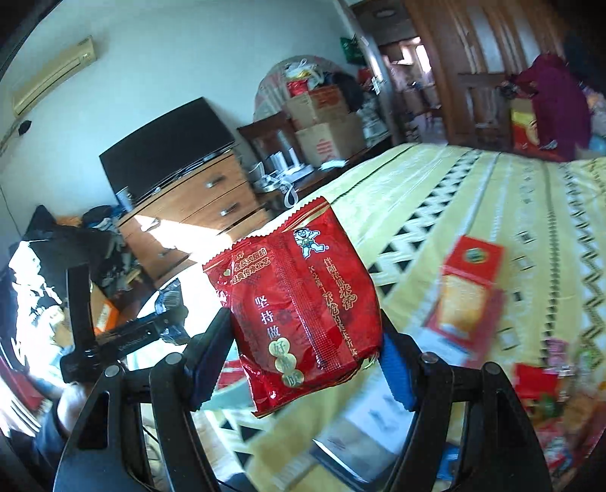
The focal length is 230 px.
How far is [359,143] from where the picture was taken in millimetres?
1637

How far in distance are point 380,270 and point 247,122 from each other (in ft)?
5.05

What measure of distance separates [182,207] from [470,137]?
2.05 metres

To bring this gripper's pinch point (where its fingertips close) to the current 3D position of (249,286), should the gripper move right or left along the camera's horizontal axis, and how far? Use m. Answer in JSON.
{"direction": "left", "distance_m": 0.027}

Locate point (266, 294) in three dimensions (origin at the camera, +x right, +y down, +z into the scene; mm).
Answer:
(-16, 19, 106)

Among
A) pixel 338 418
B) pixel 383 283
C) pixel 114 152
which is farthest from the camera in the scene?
pixel 114 152

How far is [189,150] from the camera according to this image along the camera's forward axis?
1.16m

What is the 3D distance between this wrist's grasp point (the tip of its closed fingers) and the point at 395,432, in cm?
23.2

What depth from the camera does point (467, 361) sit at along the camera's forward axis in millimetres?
246

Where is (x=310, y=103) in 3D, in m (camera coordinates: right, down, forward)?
(0.055, -1.030, 1.371)

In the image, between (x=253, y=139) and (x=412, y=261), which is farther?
(x=253, y=139)

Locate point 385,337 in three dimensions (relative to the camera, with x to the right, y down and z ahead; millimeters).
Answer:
(35, 36, 89)

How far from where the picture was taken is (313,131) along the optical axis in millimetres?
1490

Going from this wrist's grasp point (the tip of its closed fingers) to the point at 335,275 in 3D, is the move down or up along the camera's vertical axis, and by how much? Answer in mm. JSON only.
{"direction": "up", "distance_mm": 26}

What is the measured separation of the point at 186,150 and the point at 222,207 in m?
0.43

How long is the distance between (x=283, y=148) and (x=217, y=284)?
173.4 centimetres

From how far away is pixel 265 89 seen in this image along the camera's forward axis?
1.48 meters

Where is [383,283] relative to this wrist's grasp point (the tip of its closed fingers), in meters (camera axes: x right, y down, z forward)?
(0.159, 0.025, 0.309)

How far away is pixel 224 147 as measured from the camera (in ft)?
4.18

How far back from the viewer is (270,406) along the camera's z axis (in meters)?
0.09

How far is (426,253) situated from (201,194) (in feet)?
3.56

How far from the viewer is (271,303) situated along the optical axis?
0.10m

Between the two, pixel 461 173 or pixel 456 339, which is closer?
pixel 456 339

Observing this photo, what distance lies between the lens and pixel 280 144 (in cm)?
163.1

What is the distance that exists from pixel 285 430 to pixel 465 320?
0.953 feet

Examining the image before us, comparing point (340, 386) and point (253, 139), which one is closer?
point (340, 386)

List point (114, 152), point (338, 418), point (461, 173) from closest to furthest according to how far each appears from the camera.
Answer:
point (338, 418) < point (461, 173) < point (114, 152)
